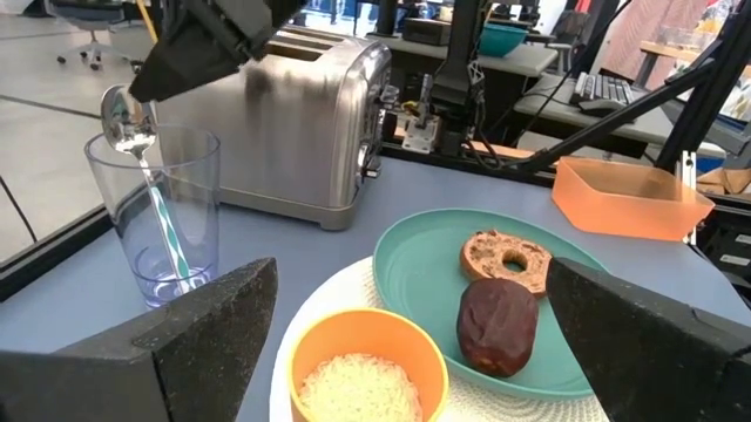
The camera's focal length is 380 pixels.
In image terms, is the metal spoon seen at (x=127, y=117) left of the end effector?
Yes.
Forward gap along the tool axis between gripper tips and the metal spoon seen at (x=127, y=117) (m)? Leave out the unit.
0.183
